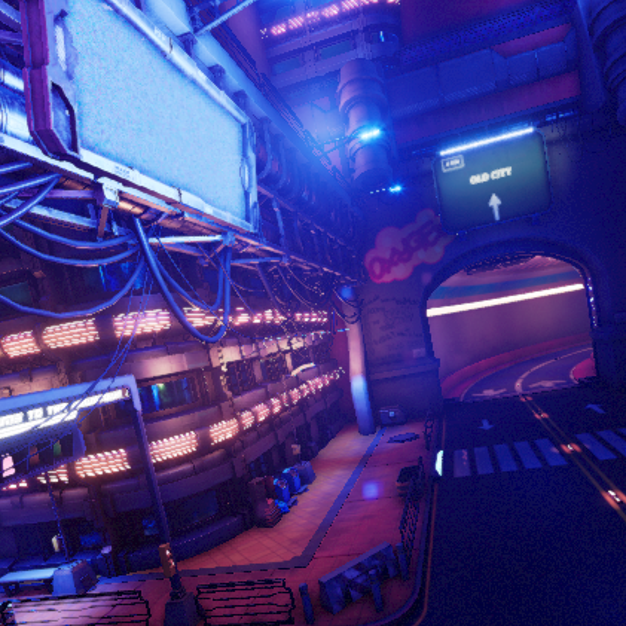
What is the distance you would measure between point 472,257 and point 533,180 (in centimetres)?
688

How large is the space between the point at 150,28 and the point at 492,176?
1134 inches

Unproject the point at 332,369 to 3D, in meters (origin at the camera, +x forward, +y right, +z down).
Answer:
(37.94, 1.73, 4.73)

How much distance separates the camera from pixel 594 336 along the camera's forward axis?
113ft

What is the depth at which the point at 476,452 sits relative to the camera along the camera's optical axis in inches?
939

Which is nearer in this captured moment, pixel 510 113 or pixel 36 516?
pixel 36 516

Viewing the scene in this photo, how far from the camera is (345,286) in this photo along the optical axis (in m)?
33.0

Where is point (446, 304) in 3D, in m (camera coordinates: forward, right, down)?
(51.08, 14.76, -0.72)

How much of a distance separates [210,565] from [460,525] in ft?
29.8

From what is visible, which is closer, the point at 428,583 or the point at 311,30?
the point at 428,583

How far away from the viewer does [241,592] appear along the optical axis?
13980mm

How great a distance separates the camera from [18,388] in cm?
1871

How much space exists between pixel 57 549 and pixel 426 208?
30.3 metres

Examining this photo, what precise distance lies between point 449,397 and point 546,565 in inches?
1194

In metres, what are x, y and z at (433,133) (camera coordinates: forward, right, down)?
(37.65, 9.40, -13.35)

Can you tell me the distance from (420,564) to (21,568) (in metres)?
16.0

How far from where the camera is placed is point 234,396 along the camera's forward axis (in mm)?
21979

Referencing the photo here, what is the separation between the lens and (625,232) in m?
31.8

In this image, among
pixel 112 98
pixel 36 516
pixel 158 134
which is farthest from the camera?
pixel 36 516

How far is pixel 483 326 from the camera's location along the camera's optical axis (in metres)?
58.5

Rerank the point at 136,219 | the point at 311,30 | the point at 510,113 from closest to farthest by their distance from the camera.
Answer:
the point at 136,219, the point at 510,113, the point at 311,30

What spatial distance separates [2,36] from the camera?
9.28 metres
